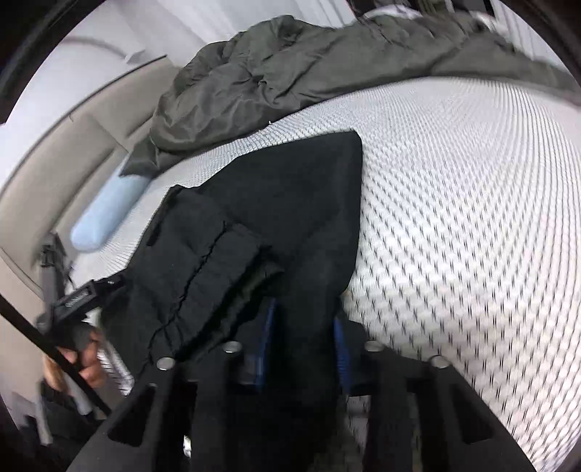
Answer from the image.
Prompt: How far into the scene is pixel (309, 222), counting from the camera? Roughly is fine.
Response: 17 cm

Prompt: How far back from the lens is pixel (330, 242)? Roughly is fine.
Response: 15 cm

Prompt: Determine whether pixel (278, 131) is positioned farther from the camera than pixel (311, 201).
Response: yep

